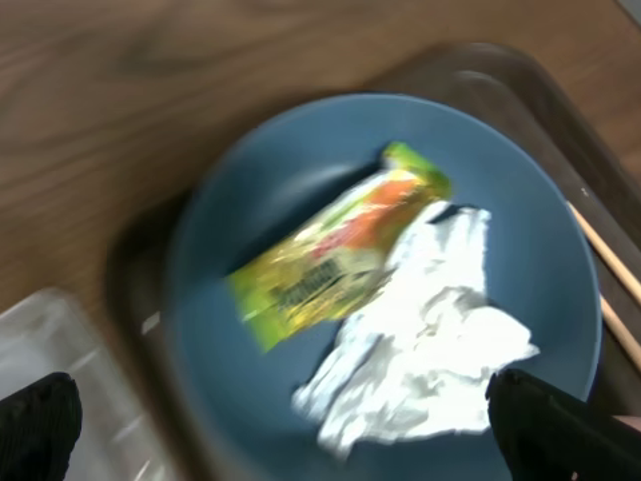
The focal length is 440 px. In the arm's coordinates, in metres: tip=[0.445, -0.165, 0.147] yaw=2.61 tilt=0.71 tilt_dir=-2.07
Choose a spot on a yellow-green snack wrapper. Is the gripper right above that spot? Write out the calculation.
Yellow-green snack wrapper: at (309, 281)
Where the gripper would land: (284, 370)
Gap right in the image ≈ 0.013 m
Gap up in the image ≈ 0.046 m
Image right, in the arm's axes = (cos(yaw), sin(yaw)) = (cos(2.61), sin(2.61)) = (-0.862, 0.507)
Image up, in the arm's axes = (-sin(yaw), cos(yaw)) = (-0.507, -0.862)
Move = gap right × image right + gap up × image up = 0.013 × (-0.862, 0.507) + 0.046 × (-0.507, -0.862) = (-0.035, -0.033) m
Goal = tip + move = (0.445, -0.165) + (-0.035, -0.033) = (0.410, -0.198) m
Length of the move = √((-0.035)² + (-0.033)²) = 0.048 m
Lined up (within 0.02 m)? 0.048 ≥ 0.02, so no
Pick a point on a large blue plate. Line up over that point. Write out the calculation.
Large blue plate: at (309, 154)
Where the gripper would land: (284, 370)
Gap right in the image ≈ 0.012 m
Gap up in the image ≈ 0.114 m
Image right, in the arm's axes = (cos(yaw), sin(yaw)) = (cos(2.61), sin(2.61)) = (-0.862, 0.507)
Image up, in the arm's axes = (-sin(yaw), cos(yaw)) = (-0.507, -0.862)
Move = gap right × image right + gap up × image up = 0.012 × (-0.862, 0.507) + 0.114 × (-0.507, -0.862) = (-0.068, -0.092) m
Goal = tip + move = (0.445, -0.165) + (-0.068, -0.092) = (0.377, -0.257) m
Length of the move = √((-0.068)² + (-0.092)²) = 0.114 m
Lined up already (within 0.02 m)? 0.114 ≥ 0.02, so no
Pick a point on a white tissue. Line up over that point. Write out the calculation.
White tissue: at (394, 389)
Where the gripper would land: (284, 370)
Gap right in the image ≈ 0.054 m
Gap up in the image ≈ -0.008 m
Image right, in the arm's axes = (cos(yaw), sin(yaw)) = (cos(2.61), sin(2.61)) = (-0.862, 0.507)
Image up, in the arm's axes = (-sin(yaw), cos(yaw)) = (-0.507, -0.862)
Move = gap right × image right + gap up × image up = 0.054 × (-0.862, 0.507) + (-0.008) × (-0.507, -0.862) = (-0.042, 0.034) m
Goal = tip + move = (0.445, -0.165) + (-0.042, 0.034) = (0.403, -0.131) m
Length of the move = √((-0.042)² + 0.034²) = 0.054 m
Lined up already (within 0.02 m)? 0.054 ≥ 0.02, so no
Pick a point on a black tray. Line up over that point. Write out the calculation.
Black tray: at (478, 78)
Where the gripper would land: (284, 370)
Gap right in the image ≈ 0.121 m
Gap up in the image ≈ 0.180 m
Image right, in the arm's axes = (cos(yaw), sin(yaw)) = (cos(2.61), sin(2.61)) = (-0.862, 0.507)
Image up, in the arm's axes = (-sin(yaw), cos(yaw)) = (-0.507, -0.862)
Move = gap right × image right + gap up × image up = 0.121 × (-0.862, 0.507) + 0.180 × (-0.507, -0.862) = (-0.196, -0.094) m
Goal = tip + move = (0.445, -0.165) + (-0.196, -0.094) = (0.249, -0.259) m
Length of the move = √((-0.196)² + (-0.094)²) = 0.217 m
Lined up already (within 0.02 m)? 0.217 ≥ 0.02, so no
